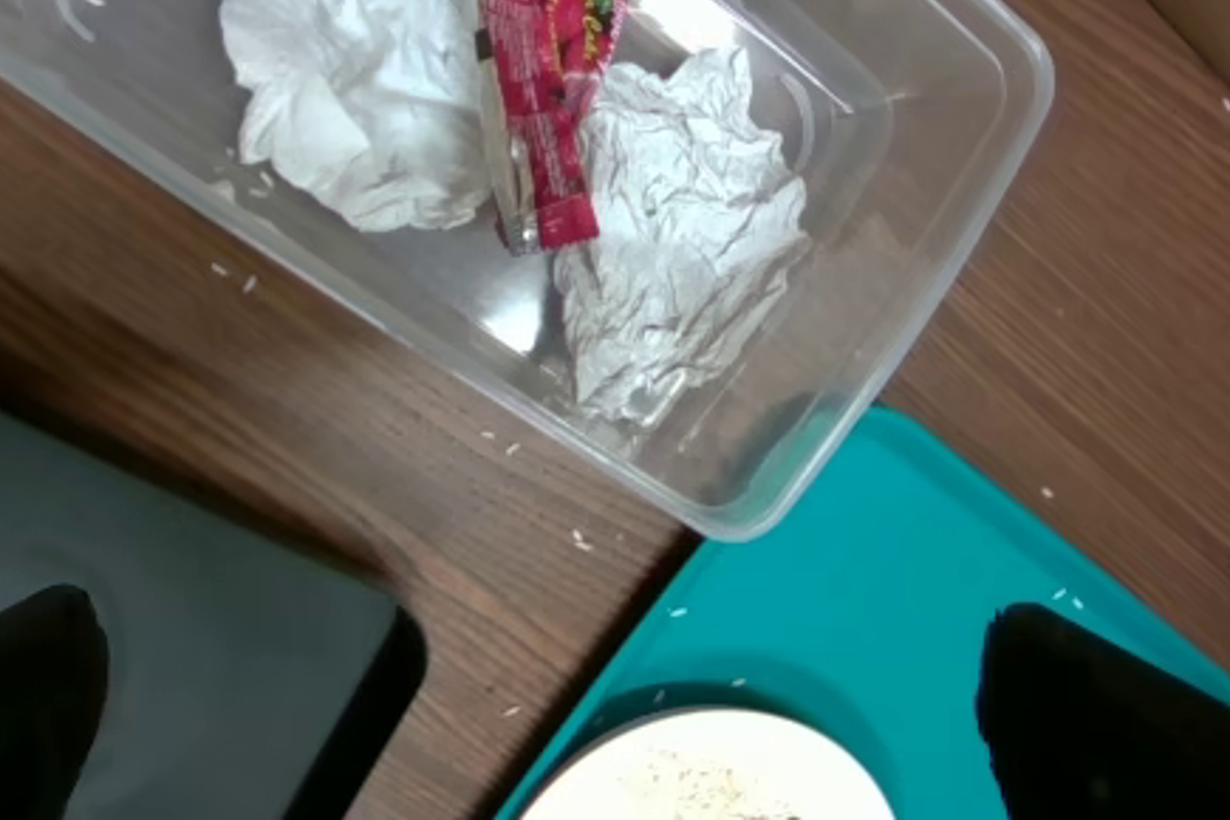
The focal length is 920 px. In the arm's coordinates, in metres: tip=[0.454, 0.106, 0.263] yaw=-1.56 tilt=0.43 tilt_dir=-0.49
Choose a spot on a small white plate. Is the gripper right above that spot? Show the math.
Small white plate: pixel (702, 764)
Going straight down, the gripper lands at: (394, 347)
Gap right in the image ≈ 0.128 m
Gap up in the image ≈ -0.180 m
Image right, in the arm's axes = (cos(yaw), sin(yaw)) = (cos(-1.56), sin(-1.56)) = (0.011, -1.000)
Image up, in the arm's axes = (-sin(yaw), cos(yaw)) = (1.000, 0.011)
Move = gap right × image right + gap up × image up = 0.128 × (0.011, -1.000) + (-0.180) × (1.000, 0.011) = (-0.179, -0.130) m
New position = tip + move = (0.454, 0.106) + (-0.179, -0.130) = (0.275, -0.024) m
Length of the move = √((-0.179)² + (-0.130)²) = 0.221 m
Lined up (within 0.02 m)? 0.221 ≥ 0.02, so no
